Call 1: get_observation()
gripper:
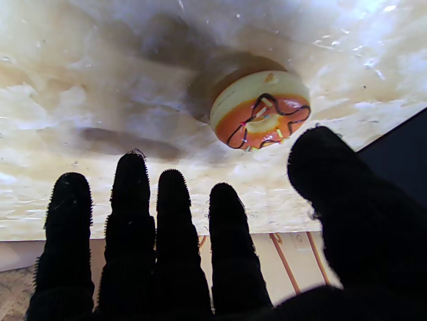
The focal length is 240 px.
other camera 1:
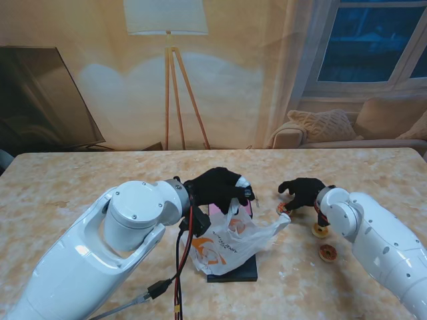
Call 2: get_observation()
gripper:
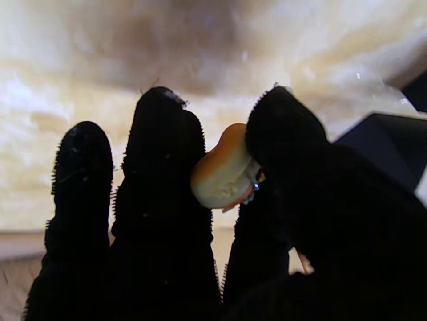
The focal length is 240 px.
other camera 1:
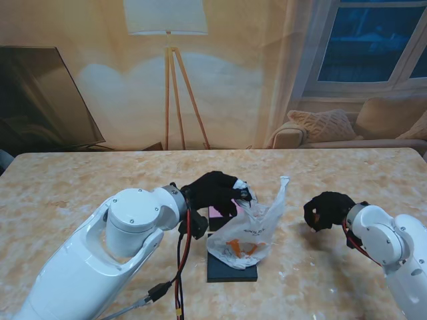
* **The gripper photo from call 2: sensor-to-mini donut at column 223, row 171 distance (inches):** 3.8
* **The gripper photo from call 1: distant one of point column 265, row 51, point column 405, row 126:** point column 405, row 126
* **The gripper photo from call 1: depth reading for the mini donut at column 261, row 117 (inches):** 4.5
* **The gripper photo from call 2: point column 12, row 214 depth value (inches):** 12.0
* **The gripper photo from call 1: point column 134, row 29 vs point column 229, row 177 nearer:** point column 134, row 29
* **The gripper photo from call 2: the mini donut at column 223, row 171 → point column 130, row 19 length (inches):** 3.7
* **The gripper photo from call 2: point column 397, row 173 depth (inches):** 8.1
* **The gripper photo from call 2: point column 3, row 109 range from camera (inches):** 6.2
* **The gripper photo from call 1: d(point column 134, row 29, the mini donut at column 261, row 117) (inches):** 2.5
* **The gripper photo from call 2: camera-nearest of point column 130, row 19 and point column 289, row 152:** point column 289, row 152
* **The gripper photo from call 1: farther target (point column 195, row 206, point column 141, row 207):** point column 195, row 206
